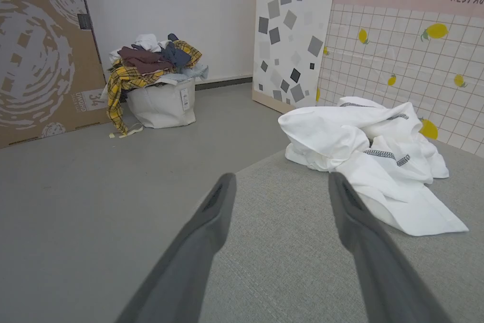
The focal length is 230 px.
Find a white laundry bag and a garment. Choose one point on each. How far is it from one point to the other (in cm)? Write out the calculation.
White laundry bag: at (162, 102), depth ≈ 119.1 cm
Garment: at (374, 157), depth ≈ 32.7 cm
Gap across the image ≈ 76.7 cm
Depth gap = 119.1 - 32.7 = 86.4 cm
Distance = sqrt(gap across the image^2 + depth gap^2) = sqrt(76.7^2 + 86.4^2) = 115.5 cm
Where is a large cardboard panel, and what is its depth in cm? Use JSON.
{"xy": [25, 71], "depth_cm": 95.9}
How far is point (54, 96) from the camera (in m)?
1.076
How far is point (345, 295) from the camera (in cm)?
22.0
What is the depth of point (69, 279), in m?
0.583
